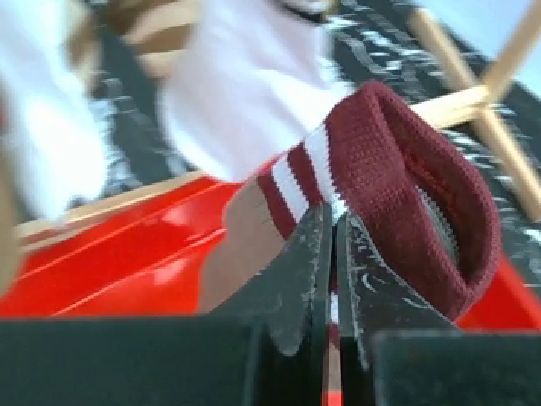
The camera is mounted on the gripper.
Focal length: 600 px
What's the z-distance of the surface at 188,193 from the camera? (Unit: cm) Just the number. 46.0
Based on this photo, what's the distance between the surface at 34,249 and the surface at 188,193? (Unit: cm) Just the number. 11.0
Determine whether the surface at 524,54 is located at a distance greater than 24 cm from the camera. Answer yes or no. Yes
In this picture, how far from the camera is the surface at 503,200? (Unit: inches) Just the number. 22.5
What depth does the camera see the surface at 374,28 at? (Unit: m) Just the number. 0.654
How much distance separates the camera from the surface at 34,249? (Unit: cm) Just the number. 43.2
